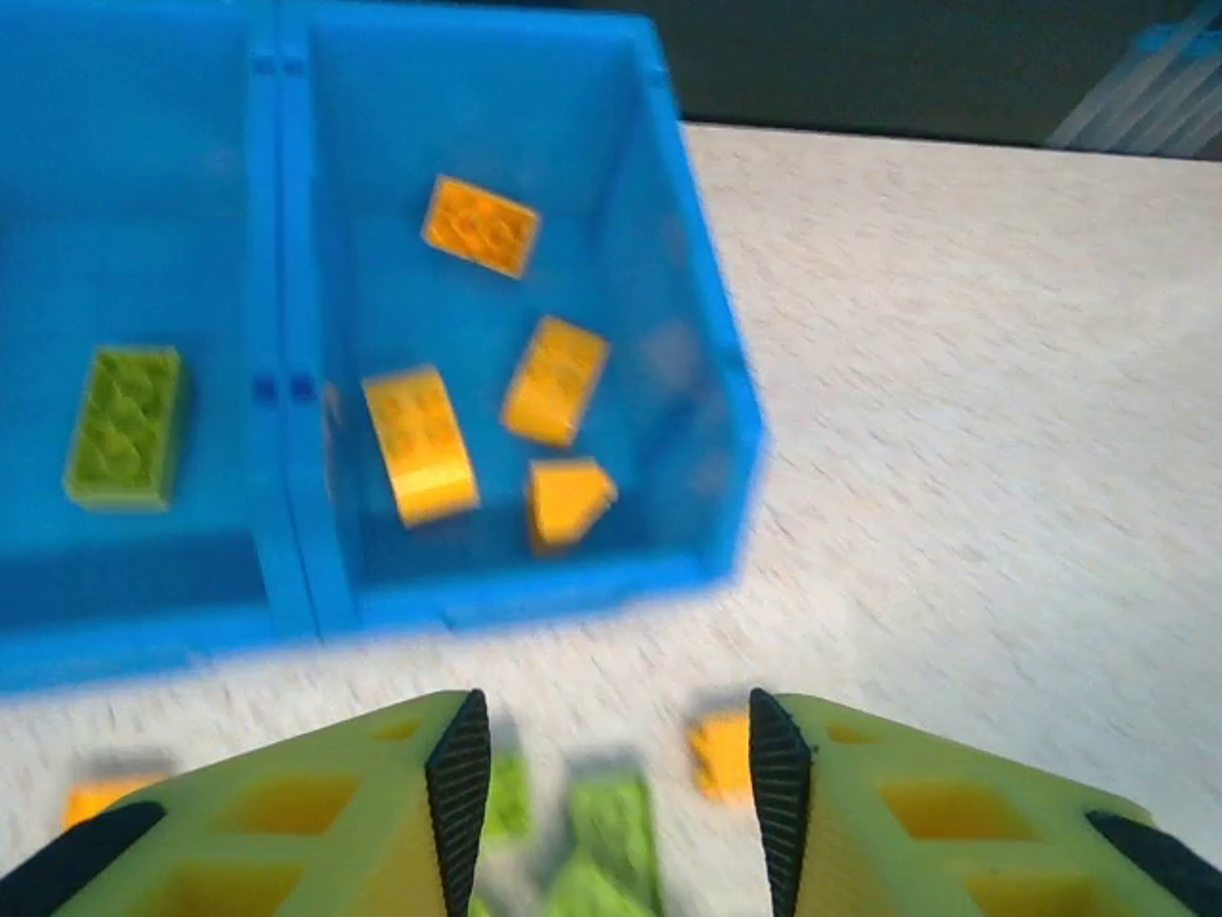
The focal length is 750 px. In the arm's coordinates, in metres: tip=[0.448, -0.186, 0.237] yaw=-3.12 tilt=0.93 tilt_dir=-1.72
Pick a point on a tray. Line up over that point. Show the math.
Tray: at (711, 363)
Spot straight below the gripper: (493, 776)
Gap right in the image: about 0.059 m
Gap up in the image: about 0.134 m
Image right, in the arm's axes = (cos(yaw), sin(yaw)) = (cos(-3.12), sin(-3.12)) = (-1.000, -0.022)
Image up, in the arm's axes = (-sin(yaw), cos(yaw)) = (0.022, -1.000)
Move = gap right * image right + gap up * image up = 0.059 * (-1.000, -0.022) + 0.134 * (0.022, -1.000) = (-0.056, -0.135) m
Target = tip + move = (0.448, -0.186) + (-0.056, -0.135) = (0.392, -0.321) m
Length of the move = sqrt((-0.056)^2 + (-0.135)^2) = 0.146 m
Lined up before the move (within 0.02 m)? 0.146 >= 0.02, so no
